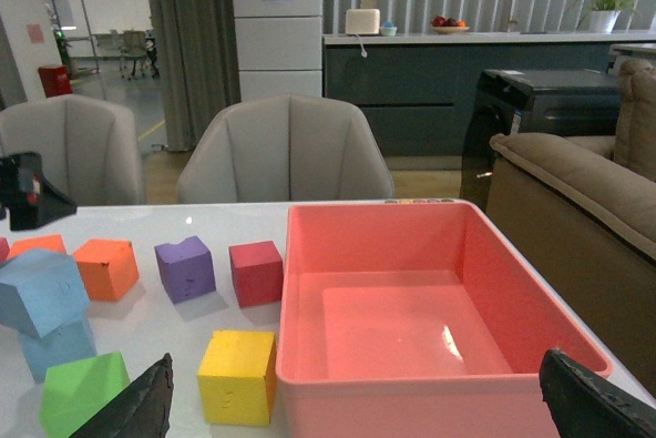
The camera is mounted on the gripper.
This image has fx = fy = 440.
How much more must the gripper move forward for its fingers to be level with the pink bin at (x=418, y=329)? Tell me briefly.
342 mm more.
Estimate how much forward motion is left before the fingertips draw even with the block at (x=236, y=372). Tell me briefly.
Still 207 mm.
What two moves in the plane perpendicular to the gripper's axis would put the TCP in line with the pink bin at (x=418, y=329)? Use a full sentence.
The gripper should go 129 mm to the right and 260 mm down.
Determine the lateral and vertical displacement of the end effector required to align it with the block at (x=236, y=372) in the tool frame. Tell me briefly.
Move 65 mm to the left and 200 mm down.
